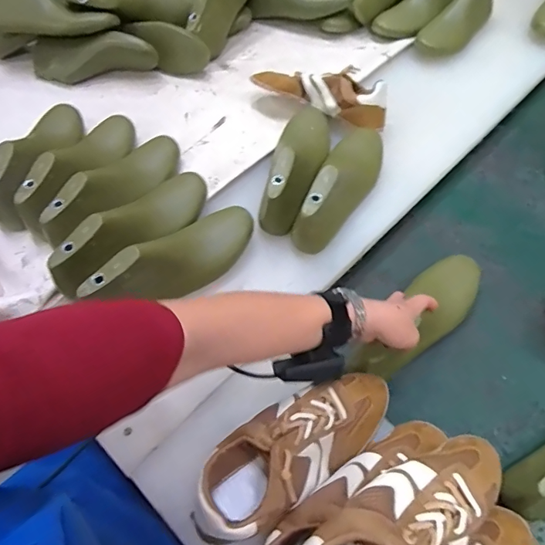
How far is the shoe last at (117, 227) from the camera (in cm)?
60.0
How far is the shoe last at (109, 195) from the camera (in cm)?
64.5
